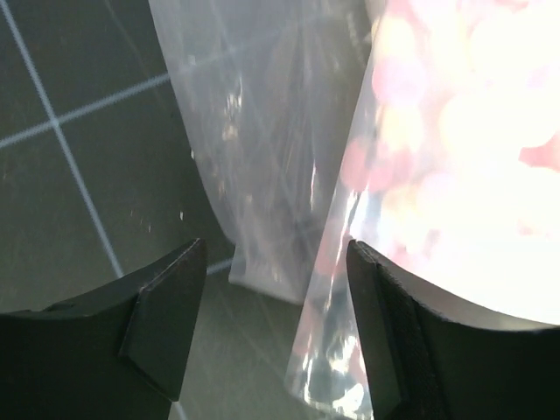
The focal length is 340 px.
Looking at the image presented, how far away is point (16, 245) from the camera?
18.7 centimetres

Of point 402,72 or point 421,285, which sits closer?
point 421,285

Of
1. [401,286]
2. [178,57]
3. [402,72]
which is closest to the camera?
[401,286]

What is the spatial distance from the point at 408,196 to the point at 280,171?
0.224 ft

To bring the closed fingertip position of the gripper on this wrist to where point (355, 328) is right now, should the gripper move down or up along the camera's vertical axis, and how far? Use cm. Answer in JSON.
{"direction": "down", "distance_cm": 3.8}

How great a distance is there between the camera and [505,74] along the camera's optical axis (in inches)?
6.93

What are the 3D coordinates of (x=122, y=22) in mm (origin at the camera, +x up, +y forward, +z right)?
(101, 183, -86)

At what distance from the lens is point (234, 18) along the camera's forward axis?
18.5 centimetres

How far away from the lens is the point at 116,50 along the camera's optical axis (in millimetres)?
184

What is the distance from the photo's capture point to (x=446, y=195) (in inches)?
6.68

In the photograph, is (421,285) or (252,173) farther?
(252,173)

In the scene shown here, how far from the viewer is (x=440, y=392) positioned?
0.213 ft

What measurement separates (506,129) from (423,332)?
155 millimetres

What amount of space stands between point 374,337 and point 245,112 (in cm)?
13.3

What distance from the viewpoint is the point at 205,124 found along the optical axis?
0.187 metres

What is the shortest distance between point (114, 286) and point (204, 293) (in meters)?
0.106

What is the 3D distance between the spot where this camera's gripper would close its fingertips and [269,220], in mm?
43

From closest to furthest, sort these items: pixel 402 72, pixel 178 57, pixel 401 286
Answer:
pixel 401 286
pixel 402 72
pixel 178 57

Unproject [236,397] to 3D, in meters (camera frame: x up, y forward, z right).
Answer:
(-0.108, 0.195, -0.026)

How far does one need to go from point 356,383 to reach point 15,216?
0.199 m

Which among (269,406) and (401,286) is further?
(269,406)

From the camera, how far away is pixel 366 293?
0.118 meters

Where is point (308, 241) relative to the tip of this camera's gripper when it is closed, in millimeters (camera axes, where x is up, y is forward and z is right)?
(0, 43, 18)

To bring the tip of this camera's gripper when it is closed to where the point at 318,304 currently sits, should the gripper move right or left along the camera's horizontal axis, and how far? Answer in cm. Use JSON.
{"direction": "right", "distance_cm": 2.1}

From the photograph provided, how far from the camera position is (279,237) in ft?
0.629

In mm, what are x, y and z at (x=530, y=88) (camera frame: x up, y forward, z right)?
(64, 179, 132)

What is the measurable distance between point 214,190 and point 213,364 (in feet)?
0.324
